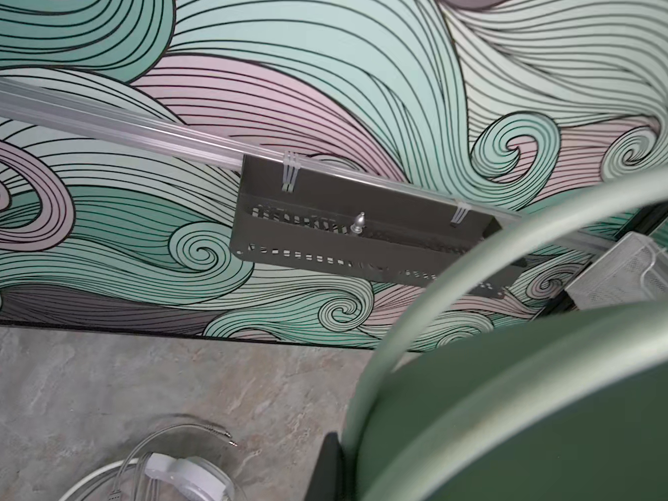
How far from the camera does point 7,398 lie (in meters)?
0.519

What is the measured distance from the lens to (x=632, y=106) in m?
0.490

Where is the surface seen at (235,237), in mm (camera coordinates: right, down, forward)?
(-111, -13, 383)

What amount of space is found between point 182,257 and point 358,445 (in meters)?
0.572

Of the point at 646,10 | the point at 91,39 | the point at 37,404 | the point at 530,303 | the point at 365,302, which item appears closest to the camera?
the point at 91,39

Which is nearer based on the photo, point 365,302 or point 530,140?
point 530,140

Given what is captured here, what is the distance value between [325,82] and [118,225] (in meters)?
0.377

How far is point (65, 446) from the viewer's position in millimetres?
496

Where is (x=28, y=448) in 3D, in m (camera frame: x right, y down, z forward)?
(-0.428, 0.260, 0.482)

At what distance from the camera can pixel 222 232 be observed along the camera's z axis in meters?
0.568

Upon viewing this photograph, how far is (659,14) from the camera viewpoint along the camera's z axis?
41.7cm

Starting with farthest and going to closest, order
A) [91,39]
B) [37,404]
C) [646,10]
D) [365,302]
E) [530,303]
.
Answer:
[530,303]
[365,302]
[37,404]
[646,10]
[91,39]

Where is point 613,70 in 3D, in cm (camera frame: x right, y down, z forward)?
(39.0, -23.4, 45.5)

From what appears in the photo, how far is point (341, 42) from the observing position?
1.338 ft

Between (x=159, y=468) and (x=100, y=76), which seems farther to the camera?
(x=159, y=468)

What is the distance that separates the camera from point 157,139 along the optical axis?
1.401ft

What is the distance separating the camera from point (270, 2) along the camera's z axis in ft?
1.241

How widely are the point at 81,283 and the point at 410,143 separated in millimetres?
590

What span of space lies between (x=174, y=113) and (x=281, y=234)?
0.218m

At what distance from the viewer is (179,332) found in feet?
2.261

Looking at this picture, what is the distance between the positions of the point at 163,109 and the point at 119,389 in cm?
43.0

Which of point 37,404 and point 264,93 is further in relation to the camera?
point 37,404

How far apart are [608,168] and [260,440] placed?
2.415 feet
